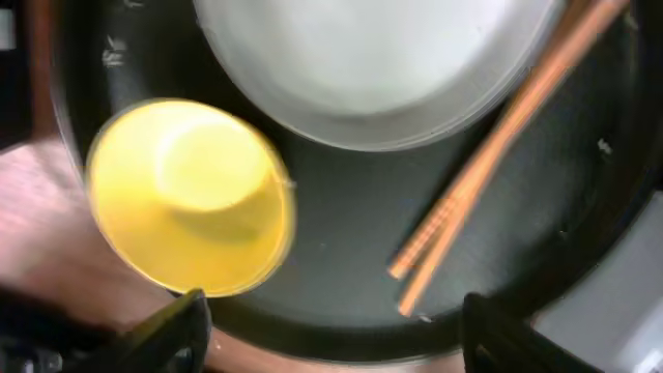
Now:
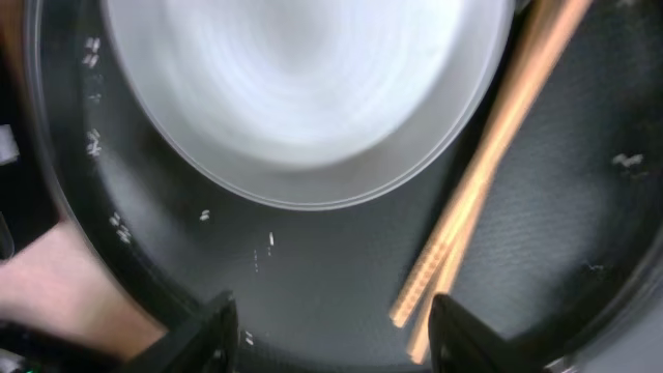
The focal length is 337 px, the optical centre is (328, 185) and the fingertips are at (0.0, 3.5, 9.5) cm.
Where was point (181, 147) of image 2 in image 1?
[240, 79]
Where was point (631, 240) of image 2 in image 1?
[592, 209]
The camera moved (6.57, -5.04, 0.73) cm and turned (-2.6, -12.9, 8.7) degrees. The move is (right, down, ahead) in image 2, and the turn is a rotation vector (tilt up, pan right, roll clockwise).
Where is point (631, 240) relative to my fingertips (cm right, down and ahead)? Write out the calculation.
Same point in image 1: (592, 209)
Lens distortion: small
Without the rotation = (592, 209) rotated by (2.6, 12.9, -8.7) degrees = (743, 141)
Parallax in x = 743 − 631 = 112 px
Pixels from centre = 743 − 328 = 415 px
Depth = (focal length × move right − pixels from centre × move ahead) ÷ parallax = (337 × 6.57 − 415 × 0.73) ÷ 112 = (2214.09 − 302.95) ÷ 112 = 1911.14 ÷ 112 = 17.1 cm
Right of the camera ≈ 15.6 cm
Down from the camera ≈ 2.8 cm
Offset = (right, down, depth) − fingertips = (15.6, 2.8, 17.1) − (0.0, 3.5, 9.5) = (15.6, -0.7, 7.6) cm
If I closed now, would that point be between the fingertips? no
